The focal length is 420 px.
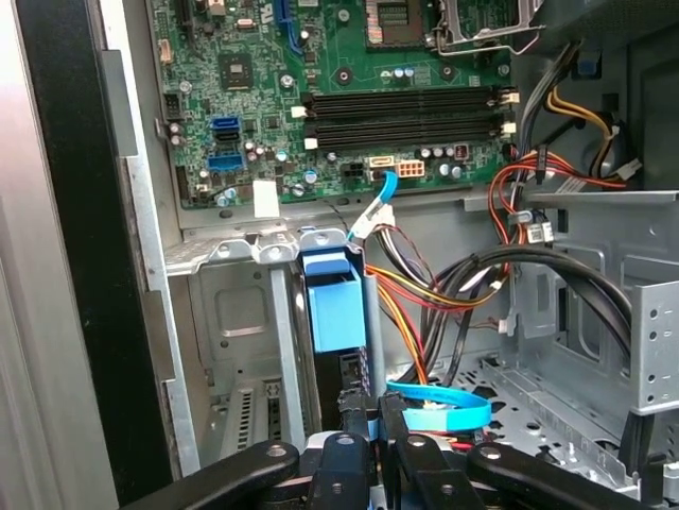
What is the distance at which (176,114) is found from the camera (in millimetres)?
269

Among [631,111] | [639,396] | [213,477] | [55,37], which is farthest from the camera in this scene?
[631,111]

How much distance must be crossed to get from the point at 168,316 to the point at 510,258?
210 millimetres

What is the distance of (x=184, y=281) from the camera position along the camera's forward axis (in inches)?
11.60

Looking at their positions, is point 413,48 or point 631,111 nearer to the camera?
point 413,48

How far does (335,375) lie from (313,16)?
239 mm

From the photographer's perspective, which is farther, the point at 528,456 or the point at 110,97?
the point at 110,97

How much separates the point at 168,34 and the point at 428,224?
8.76 inches

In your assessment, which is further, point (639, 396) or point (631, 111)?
point (631, 111)

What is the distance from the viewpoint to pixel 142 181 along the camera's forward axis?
13.7cm

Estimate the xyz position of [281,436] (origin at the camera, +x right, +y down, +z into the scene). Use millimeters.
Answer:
(-34, 102, 244)

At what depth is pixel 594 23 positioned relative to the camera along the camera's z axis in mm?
267

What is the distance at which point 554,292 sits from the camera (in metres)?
0.291

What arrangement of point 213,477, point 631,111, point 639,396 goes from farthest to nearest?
point 631,111, point 639,396, point 213,477

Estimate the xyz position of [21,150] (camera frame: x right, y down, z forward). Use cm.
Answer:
(-21.3, -7.4, 27.8)

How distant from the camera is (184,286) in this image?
0.293 metres

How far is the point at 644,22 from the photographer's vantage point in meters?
0.277

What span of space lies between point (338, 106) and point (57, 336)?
25.7 cm

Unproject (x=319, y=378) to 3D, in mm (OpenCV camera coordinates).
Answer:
(-8, 48, 171)

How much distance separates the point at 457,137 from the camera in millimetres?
303

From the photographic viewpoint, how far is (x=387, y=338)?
1.079ft

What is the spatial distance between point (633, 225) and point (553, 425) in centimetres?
12.6

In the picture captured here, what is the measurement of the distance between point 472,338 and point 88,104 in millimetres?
312
